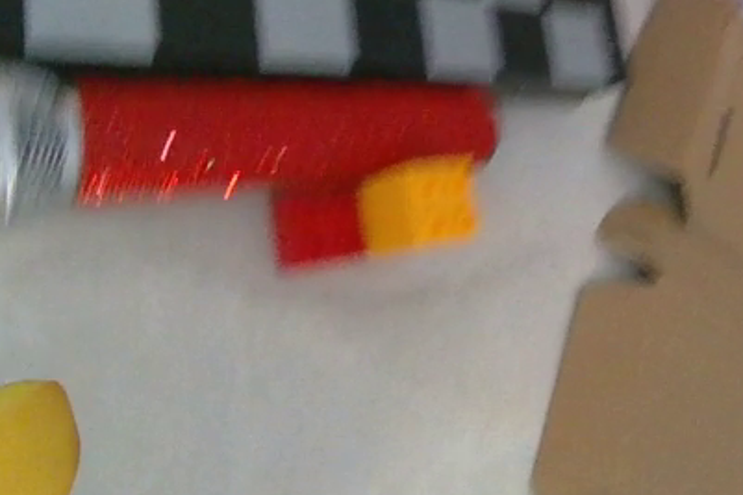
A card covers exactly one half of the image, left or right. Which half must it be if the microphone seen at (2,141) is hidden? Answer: left
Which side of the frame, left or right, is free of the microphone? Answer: right
